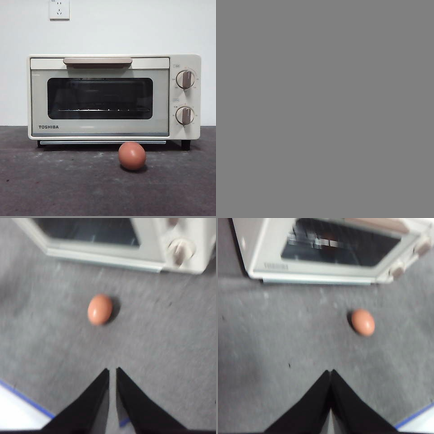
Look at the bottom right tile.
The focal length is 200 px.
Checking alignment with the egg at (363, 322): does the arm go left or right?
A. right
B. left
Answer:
A.
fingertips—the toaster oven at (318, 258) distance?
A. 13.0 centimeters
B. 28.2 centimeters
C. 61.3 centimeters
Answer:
B.
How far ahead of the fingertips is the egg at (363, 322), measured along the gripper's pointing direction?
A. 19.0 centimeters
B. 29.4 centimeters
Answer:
B.
